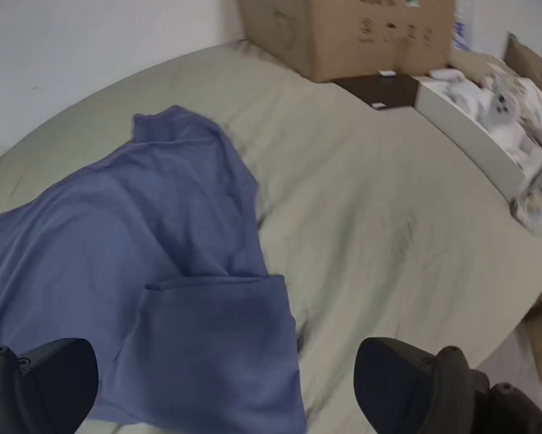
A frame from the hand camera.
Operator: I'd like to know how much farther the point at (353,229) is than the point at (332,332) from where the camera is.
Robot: 2.7 inches
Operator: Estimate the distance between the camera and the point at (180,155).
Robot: 14.1 inches
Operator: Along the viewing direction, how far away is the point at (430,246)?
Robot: 10.5 inches
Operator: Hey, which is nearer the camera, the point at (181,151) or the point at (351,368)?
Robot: the point at (351,368)
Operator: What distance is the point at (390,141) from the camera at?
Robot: 15.1 inches
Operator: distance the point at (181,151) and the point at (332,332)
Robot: 13.1 inches
